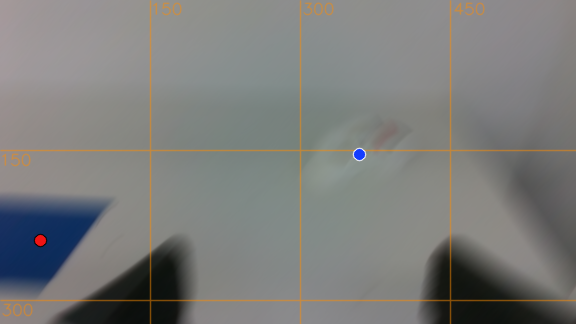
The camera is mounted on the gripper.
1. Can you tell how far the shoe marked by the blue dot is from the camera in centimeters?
About 43.2 cm
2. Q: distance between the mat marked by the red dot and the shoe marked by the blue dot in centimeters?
About 30.8 cm
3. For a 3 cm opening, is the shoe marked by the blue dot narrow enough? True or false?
False
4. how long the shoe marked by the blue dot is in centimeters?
About 10.7 cm
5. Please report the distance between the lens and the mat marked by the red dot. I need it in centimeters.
About 35.1 cm
